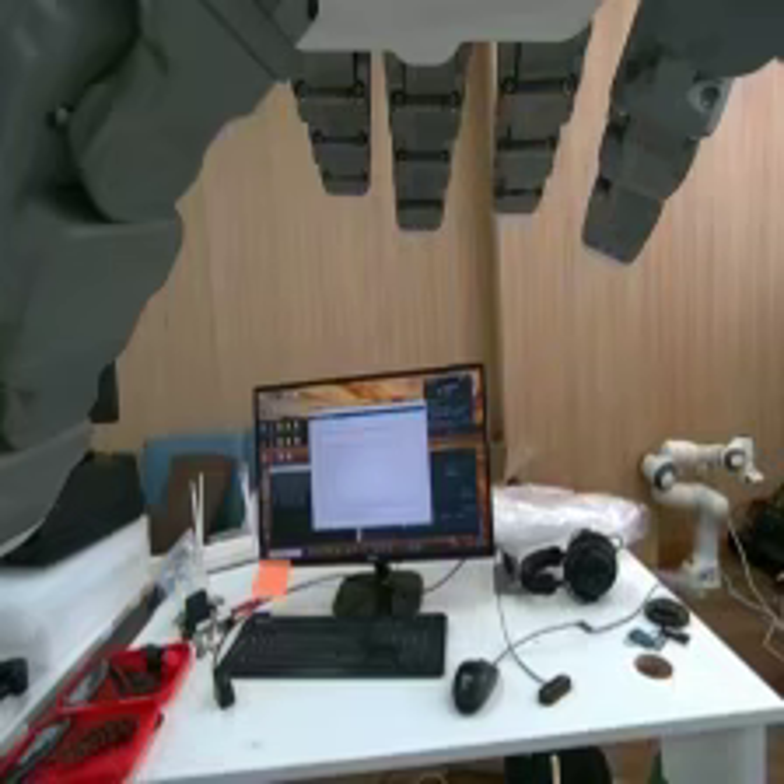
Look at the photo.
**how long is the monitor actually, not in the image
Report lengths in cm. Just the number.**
52.1

